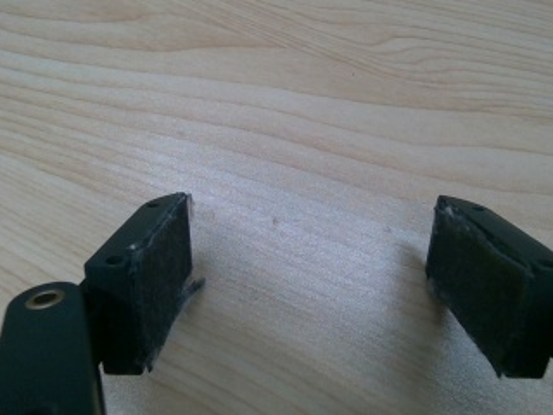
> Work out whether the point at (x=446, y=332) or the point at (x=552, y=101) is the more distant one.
point at (x=552, y=101)
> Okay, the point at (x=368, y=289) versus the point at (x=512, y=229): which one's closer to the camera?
point at (x=512, y=229)
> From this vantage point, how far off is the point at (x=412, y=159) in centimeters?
12.2
